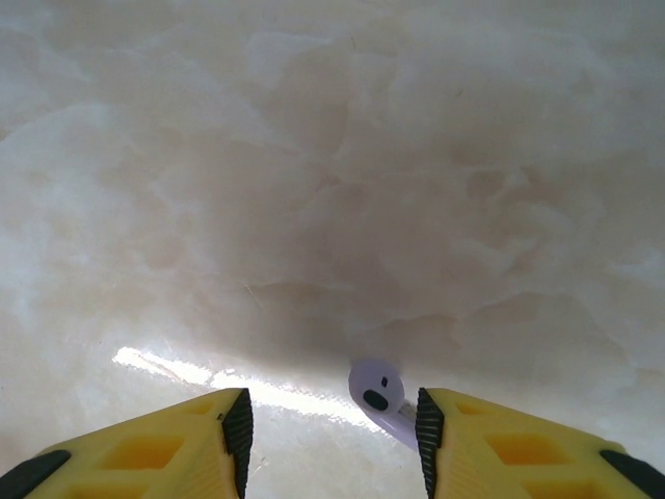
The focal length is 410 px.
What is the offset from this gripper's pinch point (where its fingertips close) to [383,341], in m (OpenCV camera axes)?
(0.014, -0.011, 0.021)

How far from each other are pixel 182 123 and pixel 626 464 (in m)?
0.117

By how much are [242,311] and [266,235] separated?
23 millimetres

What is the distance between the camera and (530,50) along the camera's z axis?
9.9cm

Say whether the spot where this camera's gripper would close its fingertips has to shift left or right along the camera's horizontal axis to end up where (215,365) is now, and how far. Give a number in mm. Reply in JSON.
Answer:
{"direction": "left", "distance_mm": 35}

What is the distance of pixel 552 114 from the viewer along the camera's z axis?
10.1 centimetres

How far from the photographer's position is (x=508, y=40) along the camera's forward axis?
99 millimetres

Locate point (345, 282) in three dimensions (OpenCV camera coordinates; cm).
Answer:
(0.3, 0.8, 11.2)

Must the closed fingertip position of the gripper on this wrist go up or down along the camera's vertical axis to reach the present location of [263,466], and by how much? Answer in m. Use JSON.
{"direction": "down", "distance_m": 0.029}

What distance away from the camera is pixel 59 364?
0.402ft

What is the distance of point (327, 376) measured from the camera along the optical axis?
0.117 metres

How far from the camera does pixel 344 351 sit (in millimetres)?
115

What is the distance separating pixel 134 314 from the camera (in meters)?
0.118

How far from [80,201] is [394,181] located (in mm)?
87

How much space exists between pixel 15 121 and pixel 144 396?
0.086 m

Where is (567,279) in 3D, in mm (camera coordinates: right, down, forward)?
(62, 7, 108)

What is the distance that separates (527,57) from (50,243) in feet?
0.453

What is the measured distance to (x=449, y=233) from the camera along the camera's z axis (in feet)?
0.354

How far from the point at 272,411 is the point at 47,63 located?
11.4cm

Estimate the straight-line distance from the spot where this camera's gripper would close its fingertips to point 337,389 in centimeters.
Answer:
2.4

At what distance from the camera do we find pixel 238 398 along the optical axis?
0.276 ft

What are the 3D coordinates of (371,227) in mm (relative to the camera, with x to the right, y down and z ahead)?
(10, -7, 109)
